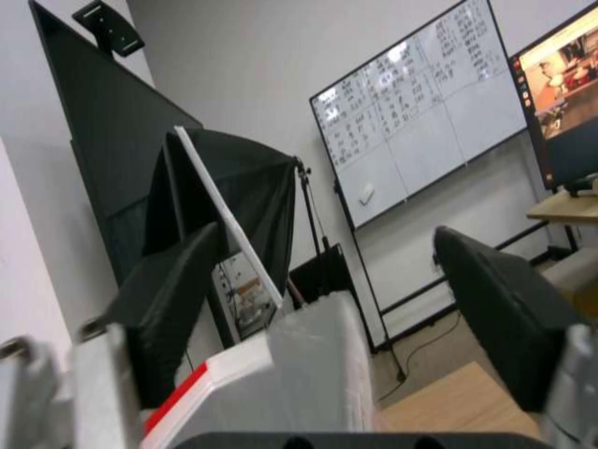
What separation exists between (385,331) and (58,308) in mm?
2236

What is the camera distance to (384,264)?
2757mm

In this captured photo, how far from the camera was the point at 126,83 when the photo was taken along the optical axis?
94.2cm

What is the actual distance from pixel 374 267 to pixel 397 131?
3.071ft

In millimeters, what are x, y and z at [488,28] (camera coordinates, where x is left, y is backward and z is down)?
(-1395, -2254, -1118)

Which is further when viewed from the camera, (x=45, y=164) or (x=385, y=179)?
(x=385, y=179)

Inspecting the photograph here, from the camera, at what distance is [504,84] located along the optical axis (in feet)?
7.456

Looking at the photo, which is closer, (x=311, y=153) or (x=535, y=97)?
(x=535, y=97)

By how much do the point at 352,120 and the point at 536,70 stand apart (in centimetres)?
147.8

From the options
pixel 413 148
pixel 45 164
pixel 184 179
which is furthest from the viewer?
pixel 413 148

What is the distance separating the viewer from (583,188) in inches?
41.93

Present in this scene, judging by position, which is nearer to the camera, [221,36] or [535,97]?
[535,97]

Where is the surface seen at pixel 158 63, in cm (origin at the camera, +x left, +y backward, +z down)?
(132.5, -277.9, -113.5)

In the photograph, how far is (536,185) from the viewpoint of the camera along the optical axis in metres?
2.607

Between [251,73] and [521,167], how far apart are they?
243.9cm

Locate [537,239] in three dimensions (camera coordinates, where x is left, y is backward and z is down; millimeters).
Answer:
(-2066, -2650, 78)

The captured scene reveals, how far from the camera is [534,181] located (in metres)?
2.609

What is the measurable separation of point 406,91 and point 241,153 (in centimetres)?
159.1

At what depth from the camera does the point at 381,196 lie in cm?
237.5

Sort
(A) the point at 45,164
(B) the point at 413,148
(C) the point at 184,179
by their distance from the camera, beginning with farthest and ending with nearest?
(B) the point at 413,148 > (C) the point at 184,179 > (A) the point at 45,164

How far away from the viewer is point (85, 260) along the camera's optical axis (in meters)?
0.854

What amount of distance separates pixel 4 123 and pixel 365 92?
2.100m

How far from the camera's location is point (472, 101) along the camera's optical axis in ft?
7.518
